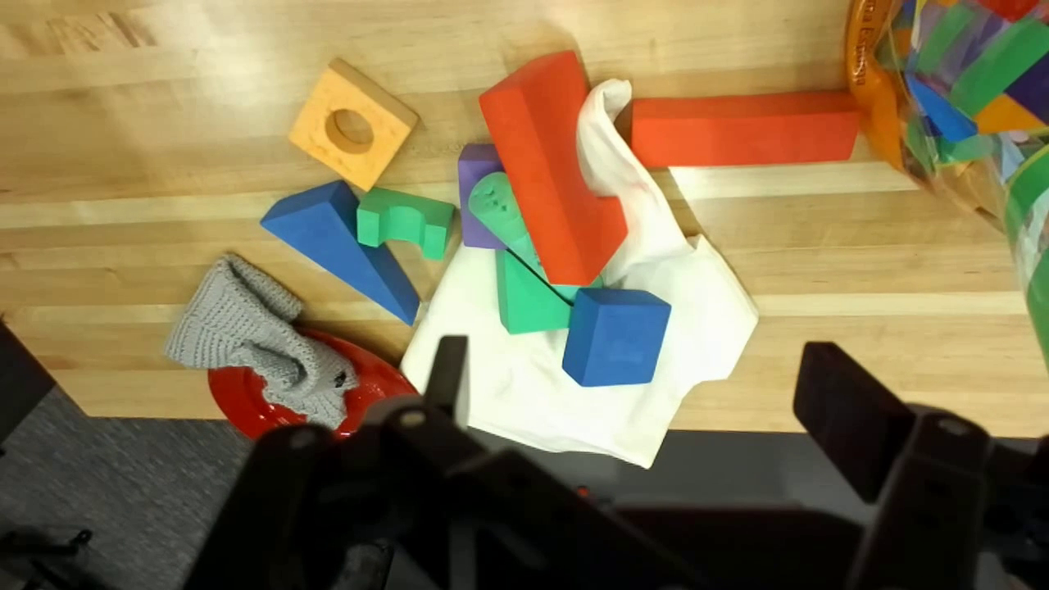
To start with the leftmost of the two items in the image, which should the arm pick up, the blue block @ (617, 324) or the green block @ (398, 215)?
The green block.
In pixel coordinates where y counts downward from the top row, which of the green block @ (398, 215) or the blue block @ (617, 324) has the smaller y value?
The green block.
In the picture, if the green block @ (398, 215) slid a little to the left, would the sideways gap between the green block @ (398, 215) and the blue block @ (617, 324) widen?
Yes.
